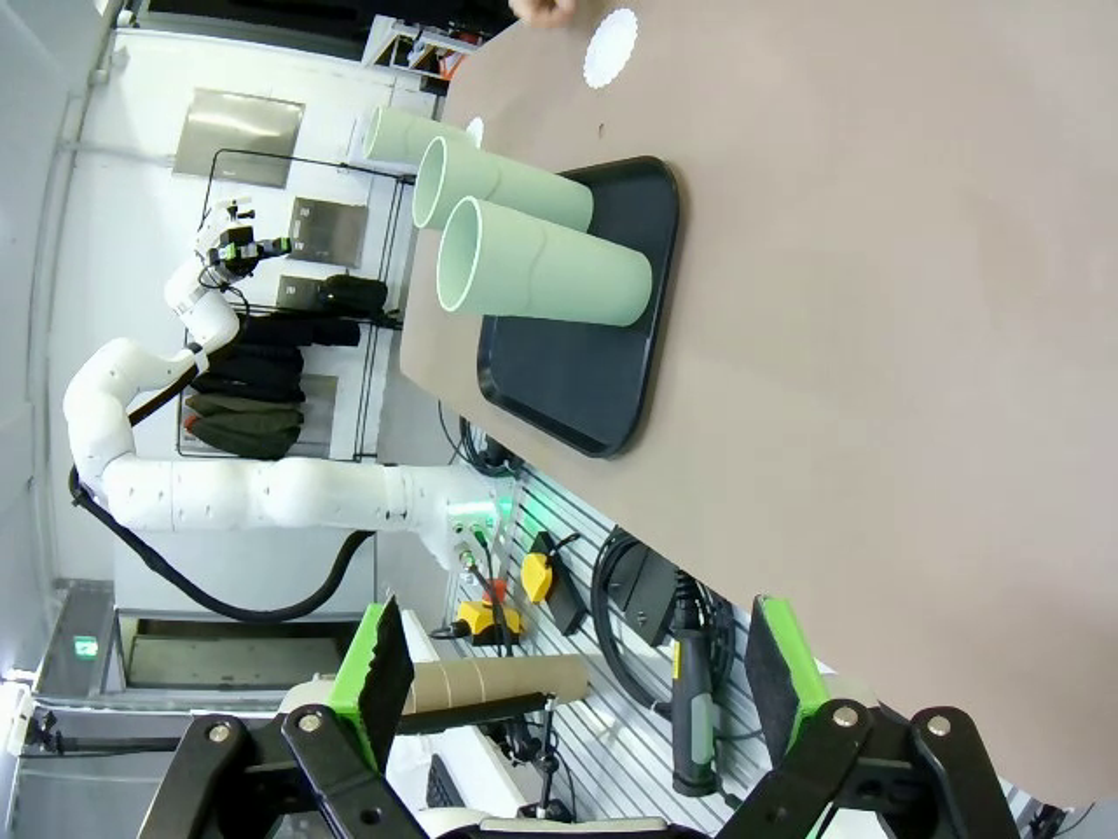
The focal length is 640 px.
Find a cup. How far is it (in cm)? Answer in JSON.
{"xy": [507, 261], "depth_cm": 43.0}
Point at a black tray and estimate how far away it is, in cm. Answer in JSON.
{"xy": [572, 380], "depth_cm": 61.0}
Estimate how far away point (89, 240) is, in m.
3.13
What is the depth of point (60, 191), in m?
2.81
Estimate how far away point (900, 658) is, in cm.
30.0
